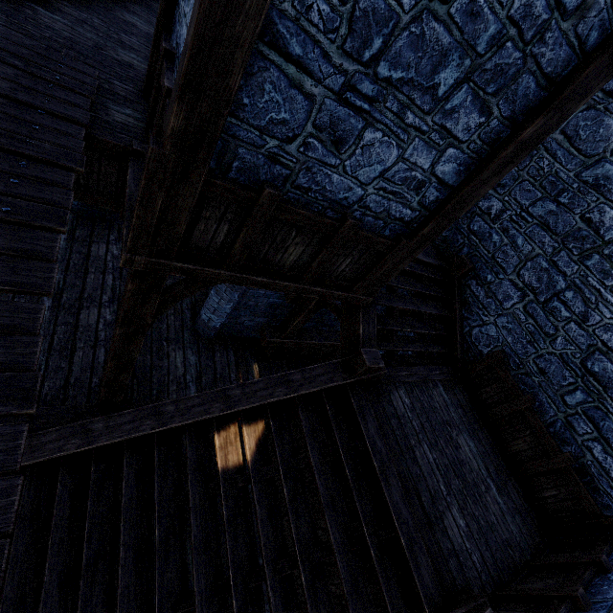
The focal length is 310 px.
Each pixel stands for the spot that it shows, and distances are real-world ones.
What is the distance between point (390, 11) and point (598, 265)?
18.2ft

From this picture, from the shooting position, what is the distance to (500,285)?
6391mm

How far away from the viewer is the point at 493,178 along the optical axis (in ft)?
11.1

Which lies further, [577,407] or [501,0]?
[577,407]

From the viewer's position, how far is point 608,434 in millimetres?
4867

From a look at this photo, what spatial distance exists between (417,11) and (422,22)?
0.08 m

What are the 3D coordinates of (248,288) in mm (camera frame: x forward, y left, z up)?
(6418, 1213, 371)

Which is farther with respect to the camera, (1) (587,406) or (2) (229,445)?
(1) (587,406)

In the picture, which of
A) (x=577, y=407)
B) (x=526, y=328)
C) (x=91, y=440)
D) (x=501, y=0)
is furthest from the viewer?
(x=526, y=328)

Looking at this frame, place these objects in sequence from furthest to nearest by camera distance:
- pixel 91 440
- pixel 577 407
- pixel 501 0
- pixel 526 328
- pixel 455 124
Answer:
pixel 526 328
pixel 577 407
pixel 91 440
pixel 455 124
pixel 501 0

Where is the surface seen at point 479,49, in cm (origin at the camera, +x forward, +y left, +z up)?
(238, -134, 199)

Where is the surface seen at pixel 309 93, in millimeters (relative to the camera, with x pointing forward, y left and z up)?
(2311, -25, 1607)

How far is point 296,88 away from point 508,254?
5911mm

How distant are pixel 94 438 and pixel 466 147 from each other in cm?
556

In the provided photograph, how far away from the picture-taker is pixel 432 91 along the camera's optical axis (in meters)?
2.55

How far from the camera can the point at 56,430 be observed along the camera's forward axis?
400 cm

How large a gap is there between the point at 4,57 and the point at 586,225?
843 cm

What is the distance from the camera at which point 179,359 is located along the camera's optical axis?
670 cm

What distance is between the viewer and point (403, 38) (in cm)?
218

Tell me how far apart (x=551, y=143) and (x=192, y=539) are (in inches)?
345

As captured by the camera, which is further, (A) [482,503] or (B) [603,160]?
(B) [603,160]

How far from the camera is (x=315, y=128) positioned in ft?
8.34

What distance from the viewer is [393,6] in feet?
6.62
